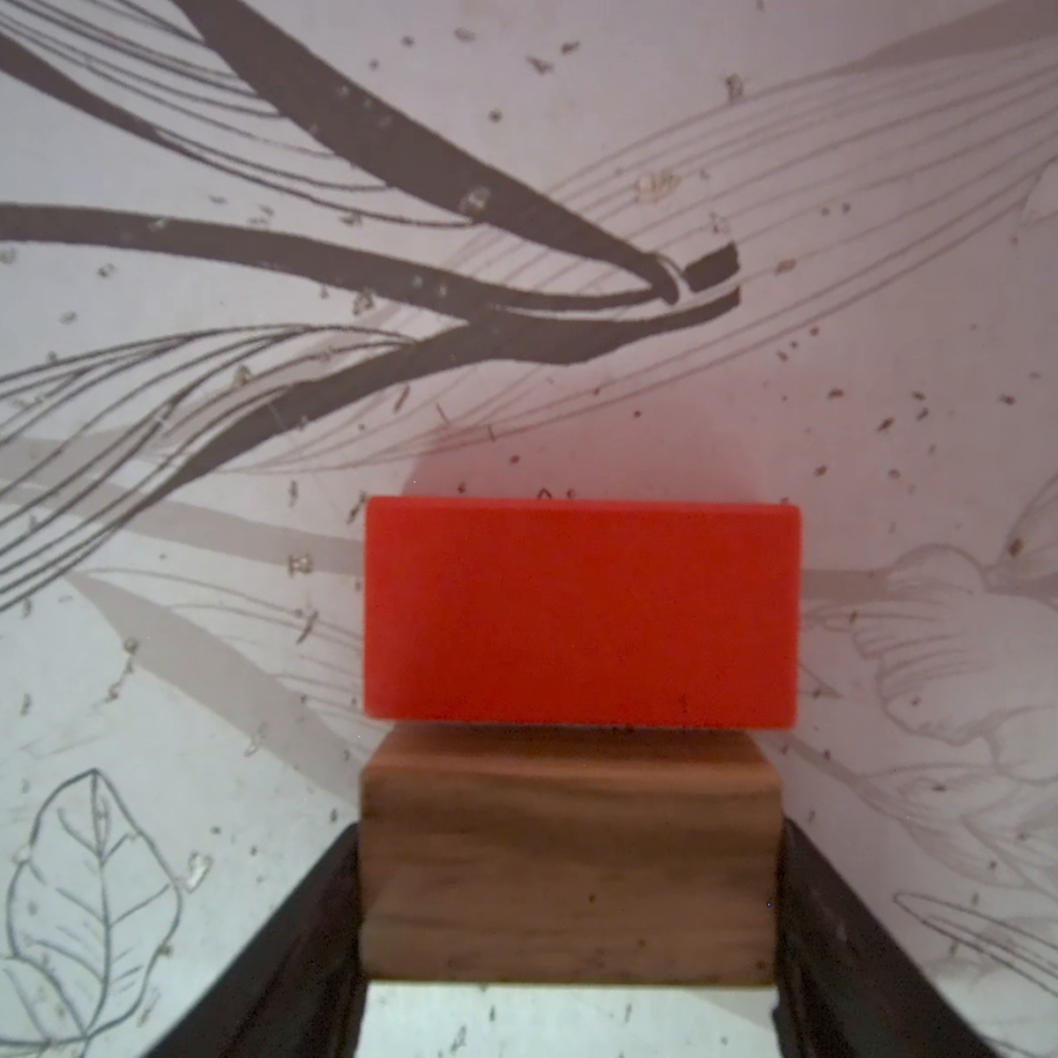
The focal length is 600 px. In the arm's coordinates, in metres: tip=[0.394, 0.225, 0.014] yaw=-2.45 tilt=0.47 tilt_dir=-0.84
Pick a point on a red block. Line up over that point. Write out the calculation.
Red block: at (583, 618)
Where the gripper would land: (571, 858)
Offset right in the image ≈ 0.001 m
Offset up in the image ≈ 0.038 m
Image right, in the arm's axes = (cos(yaw), sin(yaw)) = (cos(-2.45), sin(-2.45)) = (-0.770, -0.638)
Image up, in the arm's axes = (-sin(yaw), cos(yaw)) = (0.638, -0.770)
Move = offset right · image right + offset up · image up = 0.001 · (-0.770, -0.638) + 0.038 · (0.638, -0.770) = (0.023, -0.030) m
Target = tip + move = (0.394, 0.225) + (0.023, -0.030) = (0.417, 0.195) m
Distance to move = √(0.023² + (-0.030)²) = 0.038 m
Lined up already (within 0.02 m)? 0.038 ≥ 0.02, so no
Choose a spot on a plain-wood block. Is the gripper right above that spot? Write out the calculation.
Plain-wood block: at (569, 881)
Where the gripper would land: (571, 858)
Offset right in the image ≈ 0.000 m
Offset up in the image ≈ 0.004 m
Image right, in the arm's axes = (cos(yaw), sin(yaw)) = (cos(-2.45), sin(-2.45)) = (-0.770, -0.638)
Image up, in the arm's axes = (-sin(yaw), cos(yaw)) = (0.638, -0.770)
Move = offset right · image right + offset up · image up = 0.000 · (-0.770, -0.638) + 0.004 · (0.638, -0.770) = (0.003, -0.003) m
Target = tip + move = (0.394, 0.225) + (0.003, -0.003) = (0.397, 0.222) m
Distance to move = √(0.003² + (-0.003)²) = 0.004 m
Lined up (within 0.02 m)? 0.004 < 0.02, so yes
